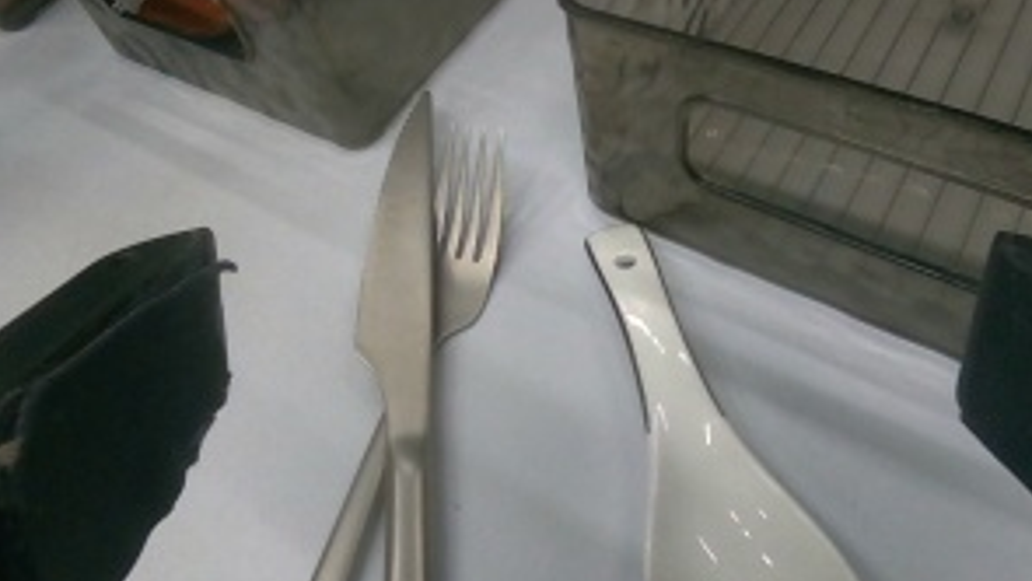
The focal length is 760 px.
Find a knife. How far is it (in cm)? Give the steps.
Location: (397, 302)
Opposite edges: (372, 364), (428, 364)
Size in the image = 428 - 372 = 56 px
Physical size ~ 1.5 cm
Distance from the camera = focal length * physical size / size in the image = 760 * 1.5 / 56 = 20.4 cm
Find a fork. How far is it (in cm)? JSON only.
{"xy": [470, 169], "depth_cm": 25.5}
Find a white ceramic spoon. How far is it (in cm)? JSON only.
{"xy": [746, 568], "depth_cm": 15.9}
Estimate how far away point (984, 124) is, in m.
0.14
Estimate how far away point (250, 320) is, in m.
0.23
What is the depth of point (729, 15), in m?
0.28
